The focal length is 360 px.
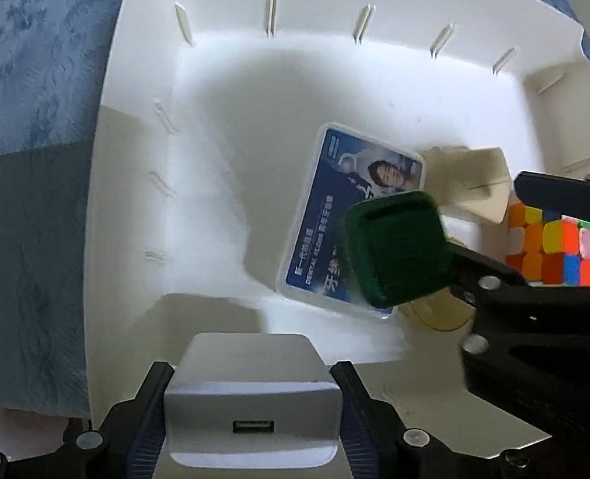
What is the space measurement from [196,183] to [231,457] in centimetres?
13.9

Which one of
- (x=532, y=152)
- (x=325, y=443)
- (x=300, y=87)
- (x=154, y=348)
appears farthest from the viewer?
(x=532, y=152)

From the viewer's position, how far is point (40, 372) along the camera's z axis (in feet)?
0.515

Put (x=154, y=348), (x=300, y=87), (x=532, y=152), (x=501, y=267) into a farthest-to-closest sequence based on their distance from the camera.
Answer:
(x=532, y=152) > (x=300, y=87) > (x=154, y=348) > (x=501, y=267)

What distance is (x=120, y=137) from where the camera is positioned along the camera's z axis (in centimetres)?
11.6

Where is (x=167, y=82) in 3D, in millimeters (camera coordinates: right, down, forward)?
(-67, -89, 175)

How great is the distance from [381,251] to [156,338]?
10.9 centimetres

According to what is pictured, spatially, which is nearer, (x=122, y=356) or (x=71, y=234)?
(x=122, y=356)

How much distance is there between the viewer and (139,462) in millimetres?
67

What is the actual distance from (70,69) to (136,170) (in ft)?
0.432

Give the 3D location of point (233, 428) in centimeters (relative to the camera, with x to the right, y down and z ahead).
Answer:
(-1.6, 5.2, 8.8)

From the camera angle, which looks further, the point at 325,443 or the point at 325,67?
the point at 325,67

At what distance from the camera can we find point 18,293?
0.531ft

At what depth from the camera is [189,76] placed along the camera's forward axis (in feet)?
0.639

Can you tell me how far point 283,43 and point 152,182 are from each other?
12.7 centimetres

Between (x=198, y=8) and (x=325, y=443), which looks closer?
(x=325, y=443)

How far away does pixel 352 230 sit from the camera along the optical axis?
0.386ft

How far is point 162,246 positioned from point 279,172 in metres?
0.074

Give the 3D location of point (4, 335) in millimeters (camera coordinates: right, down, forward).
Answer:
(-172, 53, 156)

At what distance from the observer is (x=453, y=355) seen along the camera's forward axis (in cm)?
19.4

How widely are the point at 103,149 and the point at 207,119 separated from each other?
0.328ft

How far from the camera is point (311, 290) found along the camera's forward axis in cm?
15.3

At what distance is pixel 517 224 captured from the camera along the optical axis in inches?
7.91
